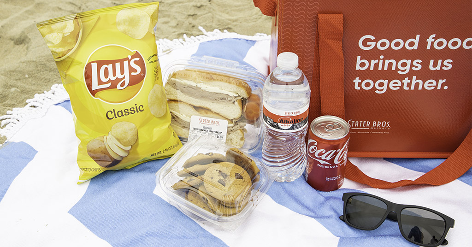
[request] In this picture, how far from the camera is the plastic clamshell lid located at (x=213, y=182)? A rough figure will do. Tell me briefly.
[reply] 30 inches.
[request] distance from camera to the sunglasses lens located at (x=365, y=211)? A rough figure will do. Tell me briefly.
[reply] About 31 inches from the camera.
[request] Roughly how far is the plastic water bottle located at (x=286, y=118) from the sandwich located at (x=208, y=101) in the actual scene? A rough figure will do. Tell me briefly.
[reply] It comes to 6 inches.
[request] Looking at this photo, what's the depth of the coca-cola can located at (x=327, y=153)? A rough figure will do. Tell me briefly.
[reply] It's about 31 inches away.
[request] how far is the surface at (x=72, y=73) from the plastic clamshell lid located at (x=213, y=182) in real life
A rough figure will do. Tell me briefly.
[reply] I'd say 10 inches.
[request] Find the real distance, not the image one, between the coca-cola can located at (x=327, y=153) and the surface at (x=22, y=104). A rough figure will do. Tell me briefly.
[reply] Around 23 inches, point to point.
